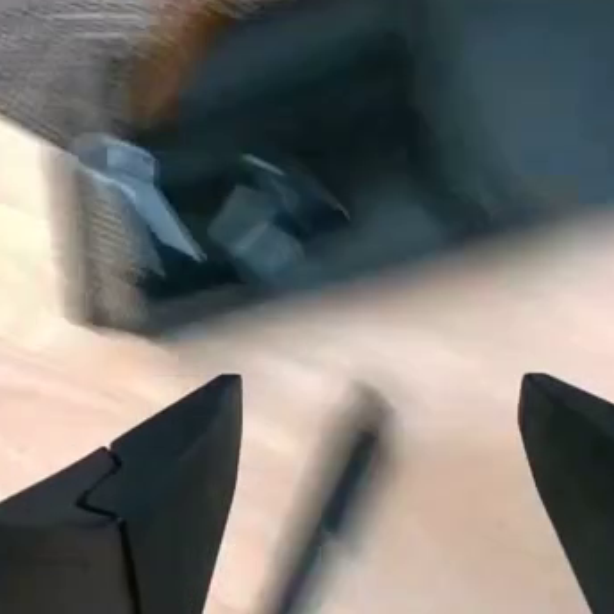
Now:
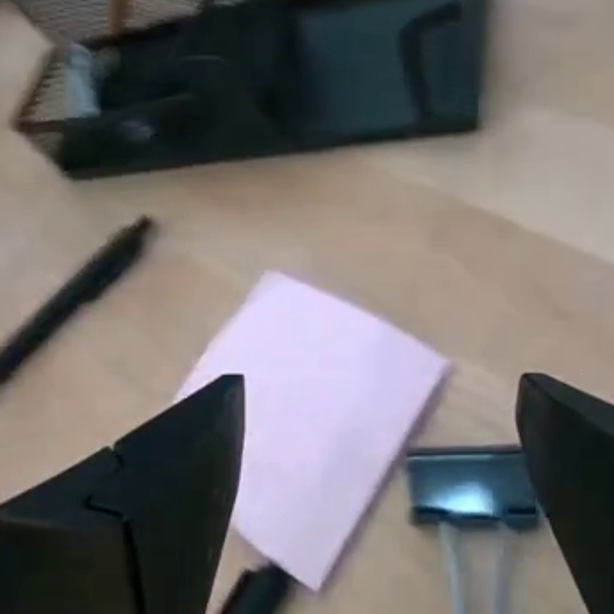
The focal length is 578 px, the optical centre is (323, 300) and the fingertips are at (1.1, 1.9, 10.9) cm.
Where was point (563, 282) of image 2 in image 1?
out of view
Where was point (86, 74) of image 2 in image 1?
[151, 181]
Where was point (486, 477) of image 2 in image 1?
out of view
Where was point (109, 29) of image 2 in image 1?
[164, 115]
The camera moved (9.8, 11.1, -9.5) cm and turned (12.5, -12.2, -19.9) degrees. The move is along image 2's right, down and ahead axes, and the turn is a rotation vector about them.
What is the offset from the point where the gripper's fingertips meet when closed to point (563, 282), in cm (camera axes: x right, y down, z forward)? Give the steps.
In image 1: out of view, so can't triangulate
Estimated depth ~ 17.2 cm
Right of the camera = (x - centre x) * depth / focal length = (563 - 323) * 17.2 / 578 = 7.1 cm
Down from the camera = (y - centre y) * depth / focal length = (282 - 300) * 17.2 / 578 = -0.5 cm
Offset = (right, down, depth) - fingertips = (7.1, -0.5, 17.2) - (1.1, 1.9, 10.9) = (6.0, -2.4, 6.3) cm
Would closing now pinch that exact spot? no
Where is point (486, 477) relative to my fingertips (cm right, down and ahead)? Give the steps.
In image 1: out of view, so can't triangulate
Estimated depth ~ 14.7 cm
Right of the camera = (x - centre x) * depth / focal length = (486 - 323) * 14.7 / 578 = 4.1 cm
Down from the camera = (y - centre y) * depth / focal length = (477 - 300) * 14.7 / 578 = 4.5 cm
Offset = (right, down, depth) - fingertips = (4.1, 4.5, 14.7) - (1.1, 1.9, 10.9) = (3.0, 2.6, 3.8) cm
Would closing now pinch that exact spot? no
